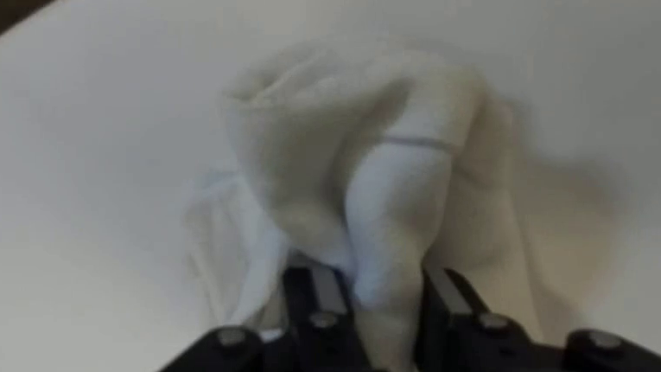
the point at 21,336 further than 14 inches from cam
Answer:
No.
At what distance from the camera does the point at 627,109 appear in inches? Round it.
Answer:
7 inches.
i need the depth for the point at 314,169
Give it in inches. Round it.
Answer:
6 inches.
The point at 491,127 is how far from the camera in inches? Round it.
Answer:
7 inches.
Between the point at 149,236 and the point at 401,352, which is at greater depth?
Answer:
The point at 149,236.
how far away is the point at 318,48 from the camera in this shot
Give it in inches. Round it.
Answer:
7 inches.
